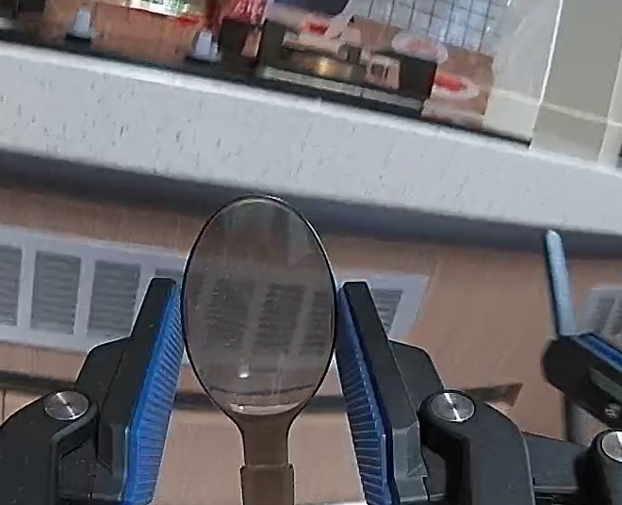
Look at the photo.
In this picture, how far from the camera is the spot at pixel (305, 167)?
337 mm
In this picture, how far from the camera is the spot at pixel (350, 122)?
334 mm
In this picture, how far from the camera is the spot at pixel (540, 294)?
484 mm
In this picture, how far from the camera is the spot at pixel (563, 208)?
422 mm
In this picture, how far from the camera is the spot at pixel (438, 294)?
441 mm
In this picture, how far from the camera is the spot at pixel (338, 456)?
474 mm
